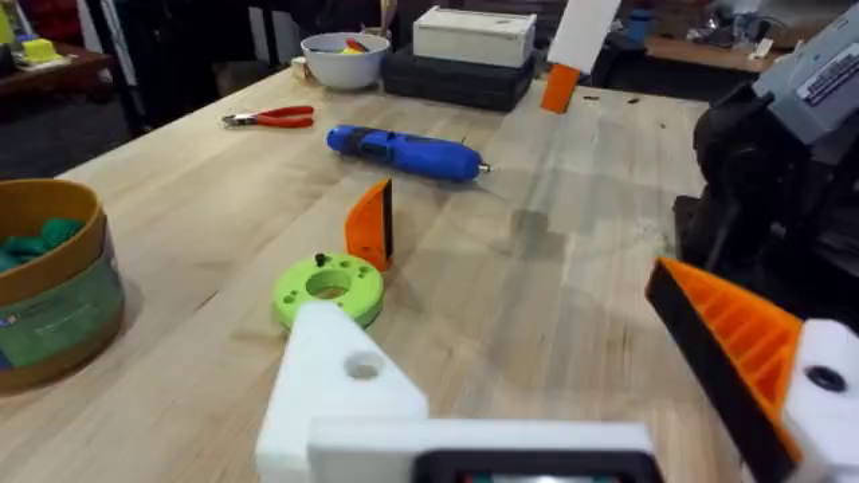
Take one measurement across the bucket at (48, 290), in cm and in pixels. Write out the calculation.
Actual size ≈ 14.7 cm
Edges: (63, 180), (63, 374)
Size in the image = 374 - 180 = 194 px
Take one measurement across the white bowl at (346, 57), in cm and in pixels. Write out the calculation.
Actual size ≈ 12.4 cm
Edges: (306, 61), (381, 61)
Size in the image = 381 - 306 = 75 px
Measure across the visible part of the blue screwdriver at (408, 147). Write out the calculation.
Actual size ≈ 4.4 cm
Edges: (404, 170), (411, 135)
Size in the image = √((411 - 404)² + (170 - 135)²) = 36 px
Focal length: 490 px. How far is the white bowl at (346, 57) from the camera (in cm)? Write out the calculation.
Distance from the camera = focal length · actual size / size in the image = 490 · 12.4 / 75 = 81.0 cm
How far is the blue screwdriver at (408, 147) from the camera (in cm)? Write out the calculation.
Distance from the camera = focal length · actual size / size in the image = 490 · 4.4 / 36 = 59.9 cm
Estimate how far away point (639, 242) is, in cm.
50.0
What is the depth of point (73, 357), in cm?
34.1
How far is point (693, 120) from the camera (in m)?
0.779
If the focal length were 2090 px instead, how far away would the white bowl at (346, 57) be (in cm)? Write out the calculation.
Distance from the camera = focal length · actual size / size in the image = 2090 · 12.4 / 75 = 345.5 cm
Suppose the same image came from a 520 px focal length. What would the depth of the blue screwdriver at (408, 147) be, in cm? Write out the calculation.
Distance from the camera = focal length · actual size / size in the image = 520 · 4.4 / 36 = 63.6 cm
